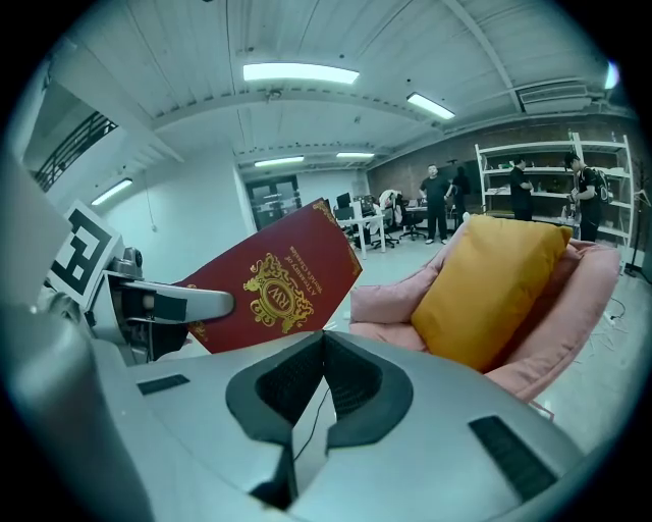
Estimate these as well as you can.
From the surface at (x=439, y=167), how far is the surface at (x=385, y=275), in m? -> 3.49
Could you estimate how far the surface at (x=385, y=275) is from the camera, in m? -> 1.99
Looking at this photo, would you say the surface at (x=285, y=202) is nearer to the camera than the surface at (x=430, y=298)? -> No
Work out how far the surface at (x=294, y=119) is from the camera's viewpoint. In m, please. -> 2.19
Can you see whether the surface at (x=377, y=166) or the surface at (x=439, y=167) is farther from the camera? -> surface at (x=377, y=166)
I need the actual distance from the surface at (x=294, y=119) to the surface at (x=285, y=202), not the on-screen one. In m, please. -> 2.99
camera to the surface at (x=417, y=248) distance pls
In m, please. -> 2.71
